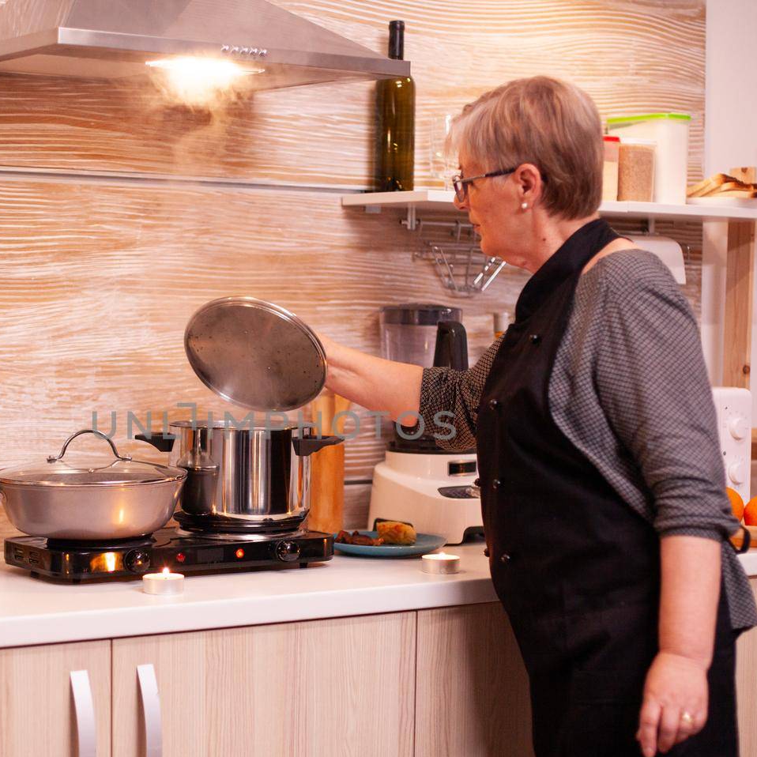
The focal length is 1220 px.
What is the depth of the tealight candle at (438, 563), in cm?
199.2
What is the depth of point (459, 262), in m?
2.60
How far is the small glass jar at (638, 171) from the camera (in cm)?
253.5
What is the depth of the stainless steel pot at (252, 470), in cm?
202.5
